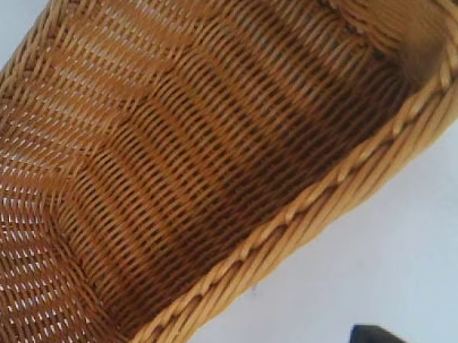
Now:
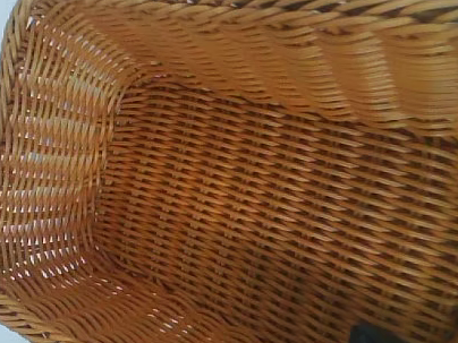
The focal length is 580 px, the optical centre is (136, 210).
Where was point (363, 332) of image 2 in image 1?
on the gripper
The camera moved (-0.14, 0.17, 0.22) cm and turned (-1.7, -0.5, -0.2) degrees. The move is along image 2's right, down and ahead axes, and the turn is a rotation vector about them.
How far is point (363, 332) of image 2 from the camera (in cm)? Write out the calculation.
In image 1: it moves with the camera, so can't triangulate
Estimated depth: about 11.5 cm
